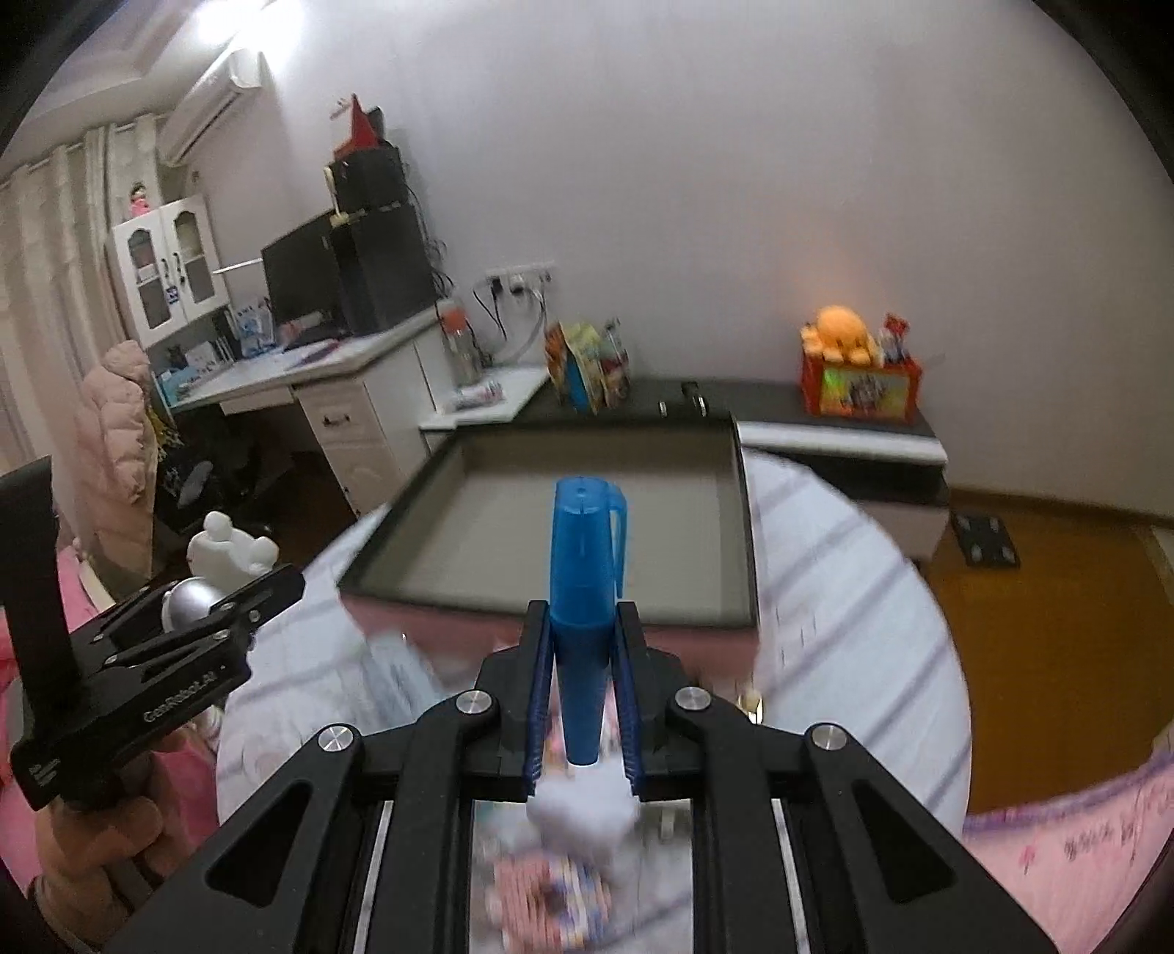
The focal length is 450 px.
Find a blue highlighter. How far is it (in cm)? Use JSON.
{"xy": [585, 555], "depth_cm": 9.3}
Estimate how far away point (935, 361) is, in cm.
101.7
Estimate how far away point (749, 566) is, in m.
0.262
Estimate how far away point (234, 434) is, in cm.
160.6
